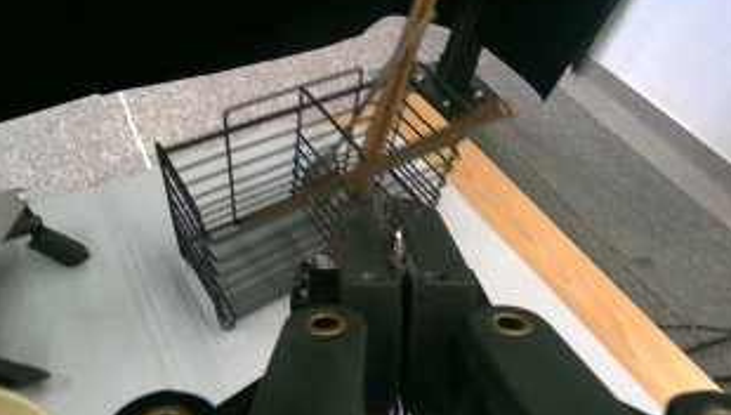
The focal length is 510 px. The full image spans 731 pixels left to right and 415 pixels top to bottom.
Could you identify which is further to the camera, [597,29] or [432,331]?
[597,29]

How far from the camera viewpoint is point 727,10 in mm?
1451

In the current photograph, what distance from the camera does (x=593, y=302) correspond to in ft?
1.579

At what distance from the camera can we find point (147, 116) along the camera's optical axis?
1.431 metres

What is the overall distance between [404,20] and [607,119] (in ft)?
2.665

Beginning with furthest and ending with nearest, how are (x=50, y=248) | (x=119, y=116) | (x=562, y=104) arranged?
(x=562, y=104)
(x=119, y=116)
(x=50, y=248)

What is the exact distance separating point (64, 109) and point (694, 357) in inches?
68.07

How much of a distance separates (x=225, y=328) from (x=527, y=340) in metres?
0.345

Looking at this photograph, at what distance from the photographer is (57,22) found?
3.189 feet

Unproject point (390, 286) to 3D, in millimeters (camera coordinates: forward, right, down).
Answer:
(81, 4, 13)

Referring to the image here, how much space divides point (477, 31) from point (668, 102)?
0.689 meters

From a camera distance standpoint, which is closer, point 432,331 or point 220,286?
point 432,331

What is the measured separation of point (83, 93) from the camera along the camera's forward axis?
111.8 cm

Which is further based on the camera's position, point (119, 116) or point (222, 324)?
point (119, 116)

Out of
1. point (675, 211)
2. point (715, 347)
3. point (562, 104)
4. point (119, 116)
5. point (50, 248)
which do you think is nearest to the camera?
point (50, 248)

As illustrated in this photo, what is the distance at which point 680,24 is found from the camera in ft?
5.131

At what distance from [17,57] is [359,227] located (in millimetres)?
1152

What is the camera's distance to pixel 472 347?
7.2 centimetres

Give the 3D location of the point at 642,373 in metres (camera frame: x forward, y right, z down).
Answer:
(0.442, 0.233, 0.141)

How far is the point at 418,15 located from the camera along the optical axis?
0.387 meters

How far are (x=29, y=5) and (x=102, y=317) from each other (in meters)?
0.837

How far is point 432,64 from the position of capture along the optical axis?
176.9cm

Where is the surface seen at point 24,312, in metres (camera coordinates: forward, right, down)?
(0.362, -0.252, 0.078)
